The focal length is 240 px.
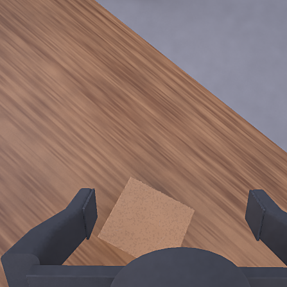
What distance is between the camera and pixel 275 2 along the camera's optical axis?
1664 mm

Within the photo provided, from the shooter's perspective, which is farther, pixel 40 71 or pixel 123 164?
pixel 40 71

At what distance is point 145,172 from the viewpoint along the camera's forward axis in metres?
0.28

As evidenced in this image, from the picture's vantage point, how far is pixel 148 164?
28.4cm

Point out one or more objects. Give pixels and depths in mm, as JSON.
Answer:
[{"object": "box", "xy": [146, 220], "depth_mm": 210}]

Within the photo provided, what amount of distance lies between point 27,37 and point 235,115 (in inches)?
11.93

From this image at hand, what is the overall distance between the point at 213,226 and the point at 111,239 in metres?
0.12

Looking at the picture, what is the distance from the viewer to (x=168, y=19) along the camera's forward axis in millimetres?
1429

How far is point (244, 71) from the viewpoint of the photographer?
1.36m

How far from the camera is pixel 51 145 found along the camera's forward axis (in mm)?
277

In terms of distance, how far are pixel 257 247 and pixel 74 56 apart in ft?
1.09

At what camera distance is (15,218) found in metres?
0.24

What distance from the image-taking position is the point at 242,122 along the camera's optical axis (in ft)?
1.07

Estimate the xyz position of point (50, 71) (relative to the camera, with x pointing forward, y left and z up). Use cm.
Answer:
(31.5, 11.9, 9.2)

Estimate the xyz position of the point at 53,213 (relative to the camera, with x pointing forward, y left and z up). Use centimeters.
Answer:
(24.9, 9.3, -7.1)

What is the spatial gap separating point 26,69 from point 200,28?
1.38 m
